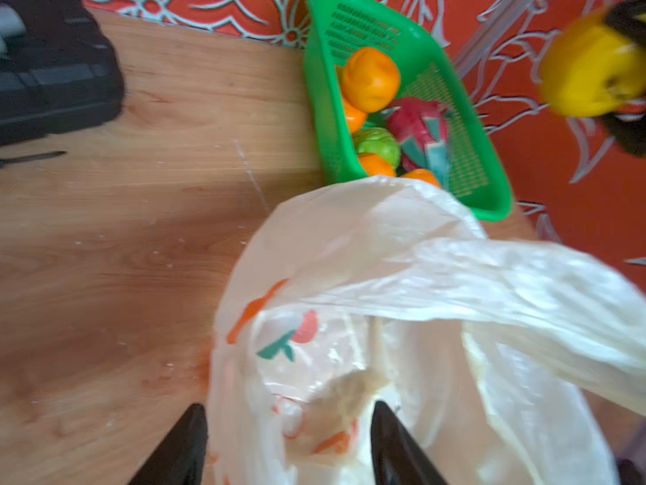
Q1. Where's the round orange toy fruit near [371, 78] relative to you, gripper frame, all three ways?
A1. The move is 113 millimetres to the right, 104 millimetres up and 361 millimetres forward.

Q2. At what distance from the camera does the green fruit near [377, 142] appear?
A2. I'd estimate 378 millimetres.

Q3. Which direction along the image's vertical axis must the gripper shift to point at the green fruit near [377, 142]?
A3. Head up to aim at the green fruit near [377, 142].

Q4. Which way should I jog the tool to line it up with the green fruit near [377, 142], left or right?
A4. Right.

